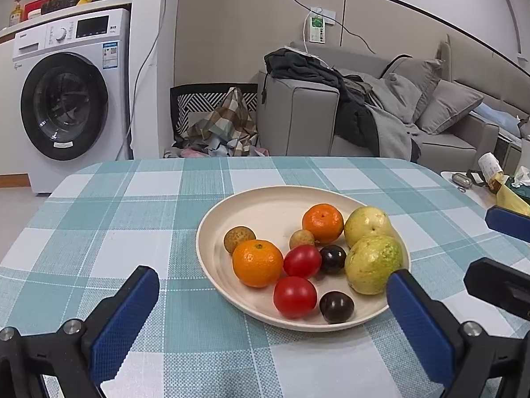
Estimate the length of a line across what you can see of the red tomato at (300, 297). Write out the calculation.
Real size ≈ 3.1 cm
Opposite edges: (273, 297), (317, 297)
Size in pixels = 317 - 273 = 44 px
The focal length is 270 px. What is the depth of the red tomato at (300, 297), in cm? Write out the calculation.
Distance = focal length × real size / size in pixels = 270 × 3.1 / 44 = 19.0 cm
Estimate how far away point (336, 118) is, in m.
1.003
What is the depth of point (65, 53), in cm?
76.1
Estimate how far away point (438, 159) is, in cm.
116.2
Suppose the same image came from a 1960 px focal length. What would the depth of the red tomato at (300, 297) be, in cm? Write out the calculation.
Distance = focal length × real size / size in pixels = 1960 × 3.1 / 44 = 138.1 cm
